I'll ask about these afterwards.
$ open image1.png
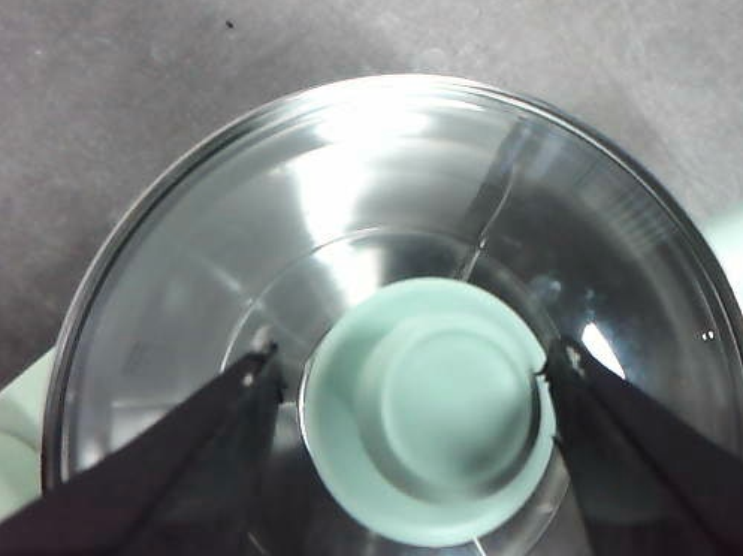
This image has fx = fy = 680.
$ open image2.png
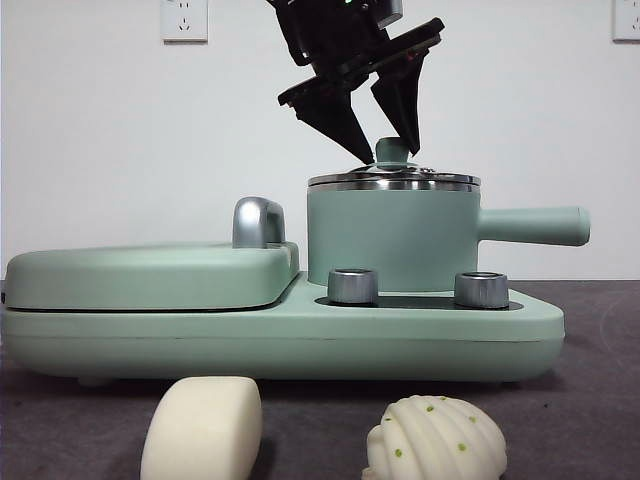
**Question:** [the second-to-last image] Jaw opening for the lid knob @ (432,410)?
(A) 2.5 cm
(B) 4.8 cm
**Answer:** (B) 4.8 cm

